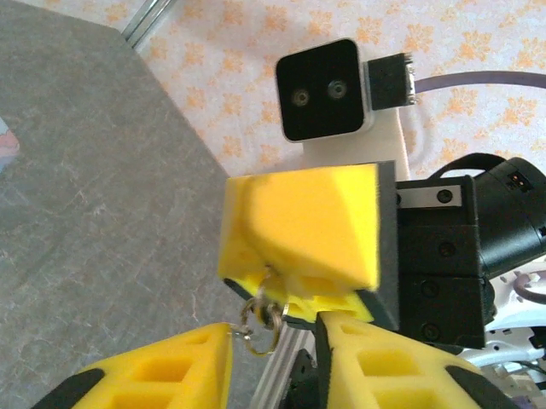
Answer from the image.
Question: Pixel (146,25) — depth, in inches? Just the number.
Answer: 29.5

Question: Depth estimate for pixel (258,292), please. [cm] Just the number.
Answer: 8.3

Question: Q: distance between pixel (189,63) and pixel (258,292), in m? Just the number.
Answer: 0.784

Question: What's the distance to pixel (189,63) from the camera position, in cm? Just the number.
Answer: 76.4

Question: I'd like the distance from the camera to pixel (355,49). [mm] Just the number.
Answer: 146

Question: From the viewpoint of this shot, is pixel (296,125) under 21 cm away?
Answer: Yep.

